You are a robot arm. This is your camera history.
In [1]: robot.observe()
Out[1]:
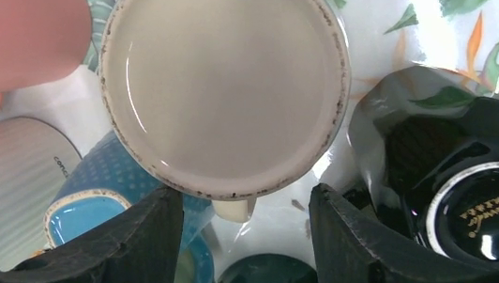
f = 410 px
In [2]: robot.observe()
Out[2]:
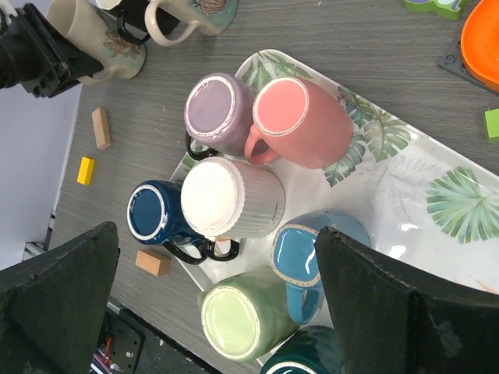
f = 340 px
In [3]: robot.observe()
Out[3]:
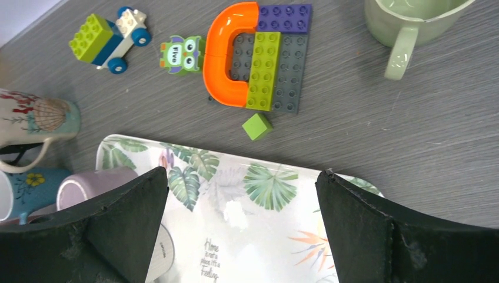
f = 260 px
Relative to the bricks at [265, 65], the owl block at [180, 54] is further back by 0.051 metres.
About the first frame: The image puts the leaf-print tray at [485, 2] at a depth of 0.222 metres.
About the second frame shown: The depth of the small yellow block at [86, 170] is 0.615 metres.
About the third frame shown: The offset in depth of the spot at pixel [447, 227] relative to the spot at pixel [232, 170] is -0.285 metres.
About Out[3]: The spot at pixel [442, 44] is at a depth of 0.259 metres.
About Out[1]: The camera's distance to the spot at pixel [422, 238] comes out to 0.151 metres.
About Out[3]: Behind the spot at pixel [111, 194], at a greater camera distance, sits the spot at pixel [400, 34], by 0.104 metres.
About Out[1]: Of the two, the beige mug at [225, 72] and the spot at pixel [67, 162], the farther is the spot at pixel [67, 162].
